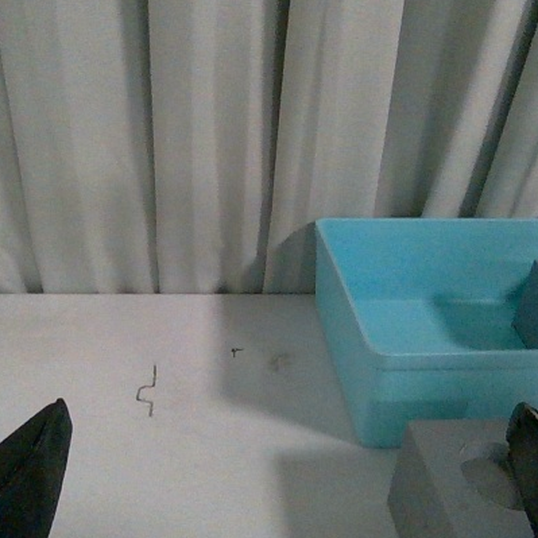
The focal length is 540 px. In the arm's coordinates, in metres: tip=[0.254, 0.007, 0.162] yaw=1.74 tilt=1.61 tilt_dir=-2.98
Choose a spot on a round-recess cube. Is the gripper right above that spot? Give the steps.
Round-recess cube: at (459, 498)
Where the gripper would land: below the picture
Error right in the picture ≈ 0.127 m
Error up in the picture ≈ 0.131 m
Picture right, in the arm's axes = (cos(yaw), sin(yaw)) = (cos(1.74), sin(1.74)) = (-0.168, 0.986)
Picture up, in the arm's axes = (-sin(yaw), cos(yaw)) = (-0.986, -0.168)
Move = error right * picture right + error up * picture up = 0.127 * (-0.168, 0.986) + 0.131 * (-0.986, -0.168) = (-0.151, 0.103) m
Goal = tip + move = (0.254, 0.007) + (-0.151, 0.103) = (0.103, 0.110) m
Distance to move = sqrt((-0.151)^2 + 0.103^2) = 0.183 m
Lined up (within 0.02 m)? 0.183 >= 0.02, so no
